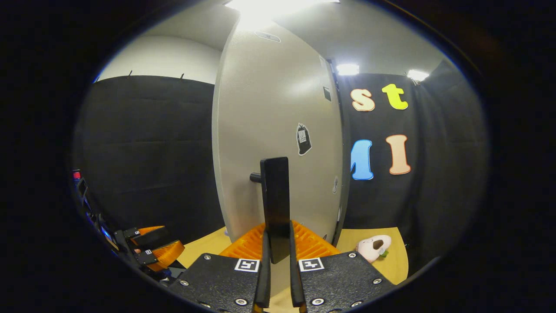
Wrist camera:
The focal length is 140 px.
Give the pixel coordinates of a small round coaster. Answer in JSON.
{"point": null}
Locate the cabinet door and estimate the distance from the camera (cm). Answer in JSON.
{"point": [278, 130], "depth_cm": 17.7}
